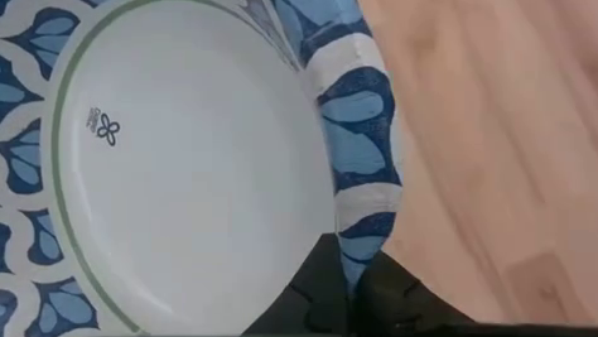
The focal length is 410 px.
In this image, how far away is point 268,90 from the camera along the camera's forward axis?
14.1 centimetres

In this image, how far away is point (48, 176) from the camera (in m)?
0.167

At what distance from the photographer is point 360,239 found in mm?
86

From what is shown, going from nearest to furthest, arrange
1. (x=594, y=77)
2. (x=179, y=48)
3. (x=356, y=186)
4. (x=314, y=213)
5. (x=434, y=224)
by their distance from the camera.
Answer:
(x=356, y=186) < (x=314, y=213) < (x=179, y=48) < (x=434, y=224) < (x=594, y=77)

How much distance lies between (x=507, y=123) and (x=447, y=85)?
2.20 inches

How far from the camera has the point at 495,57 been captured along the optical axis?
0.335 metres

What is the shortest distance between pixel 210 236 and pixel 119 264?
0.145 feet

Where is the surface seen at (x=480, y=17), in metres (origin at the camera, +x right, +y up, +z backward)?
(0.150, 0.125, -0.342)

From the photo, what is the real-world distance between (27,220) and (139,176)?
0.048 metres

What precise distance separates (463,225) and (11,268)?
0.281 m

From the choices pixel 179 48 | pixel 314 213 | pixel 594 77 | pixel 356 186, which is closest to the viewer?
pixel 356 186

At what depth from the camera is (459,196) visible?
0.313 m

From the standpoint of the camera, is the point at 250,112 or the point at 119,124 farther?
the point at 119,124

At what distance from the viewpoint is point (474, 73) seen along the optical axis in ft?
1.090

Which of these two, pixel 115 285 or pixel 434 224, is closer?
pixel 115 285

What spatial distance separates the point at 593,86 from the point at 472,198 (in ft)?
0.455

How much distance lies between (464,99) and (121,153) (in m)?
0.265

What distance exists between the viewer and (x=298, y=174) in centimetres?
13.6

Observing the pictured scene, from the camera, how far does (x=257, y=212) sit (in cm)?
14.7

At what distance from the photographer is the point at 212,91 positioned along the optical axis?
15.2 centimetres

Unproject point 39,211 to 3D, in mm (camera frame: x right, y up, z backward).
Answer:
(-106, -18, -164)

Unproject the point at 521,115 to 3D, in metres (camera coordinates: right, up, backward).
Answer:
(0.176, 0.042, -0.326)

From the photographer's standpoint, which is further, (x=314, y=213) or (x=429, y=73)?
(x=429, y=73)
